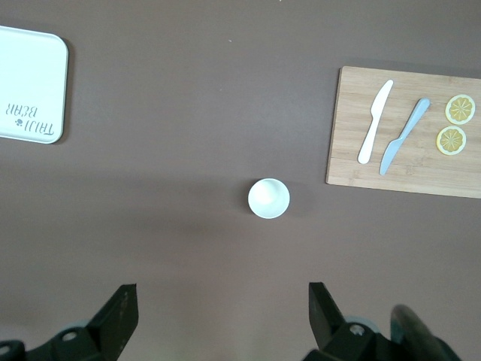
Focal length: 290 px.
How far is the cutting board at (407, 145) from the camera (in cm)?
58.7
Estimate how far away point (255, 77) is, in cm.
59.5
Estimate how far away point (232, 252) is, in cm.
64.2
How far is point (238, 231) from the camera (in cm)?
63.6
